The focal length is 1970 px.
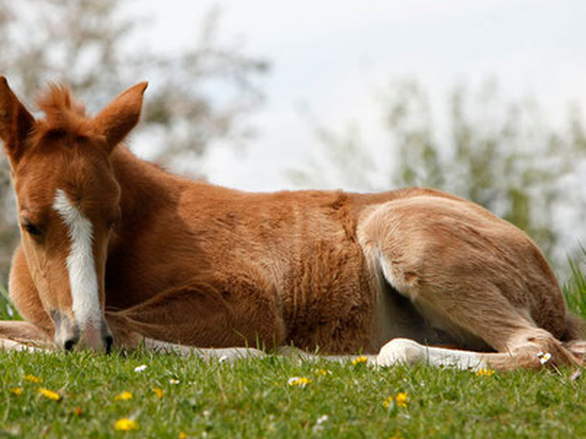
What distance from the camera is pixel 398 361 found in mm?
11852

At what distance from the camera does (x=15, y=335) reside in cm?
1334

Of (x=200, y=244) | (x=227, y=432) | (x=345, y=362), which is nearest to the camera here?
(x=227, y=432)

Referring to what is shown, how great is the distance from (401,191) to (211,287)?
2.69 metres

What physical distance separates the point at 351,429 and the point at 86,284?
11.3 feet

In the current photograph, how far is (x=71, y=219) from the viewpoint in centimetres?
1206

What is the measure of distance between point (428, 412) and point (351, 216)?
593cm

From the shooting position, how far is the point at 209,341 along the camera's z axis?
13.5 m

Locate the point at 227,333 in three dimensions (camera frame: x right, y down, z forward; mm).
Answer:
(-456, 792, 13623)

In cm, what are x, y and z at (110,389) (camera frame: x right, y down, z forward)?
(-92, 85, 991)

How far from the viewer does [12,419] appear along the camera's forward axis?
8.89 metres

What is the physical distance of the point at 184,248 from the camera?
14115 millimetres

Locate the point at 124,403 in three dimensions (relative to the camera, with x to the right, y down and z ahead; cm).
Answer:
(-79, 87, 926)

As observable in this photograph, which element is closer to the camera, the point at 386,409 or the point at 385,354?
the point at 386,409

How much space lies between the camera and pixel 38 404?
914 centimetres

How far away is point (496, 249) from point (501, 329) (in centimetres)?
112

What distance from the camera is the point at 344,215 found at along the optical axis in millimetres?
15251

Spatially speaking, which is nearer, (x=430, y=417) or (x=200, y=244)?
(x=430, y=417)

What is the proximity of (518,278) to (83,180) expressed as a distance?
360 centimetres

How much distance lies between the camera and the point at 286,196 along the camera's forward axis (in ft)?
51.3

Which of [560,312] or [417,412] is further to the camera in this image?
[560,312]

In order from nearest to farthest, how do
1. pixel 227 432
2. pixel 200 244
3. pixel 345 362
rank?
1. pixel 227 432
2. pixel 345 362
3. pixel 200 244

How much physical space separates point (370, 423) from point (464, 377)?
6.98 feet
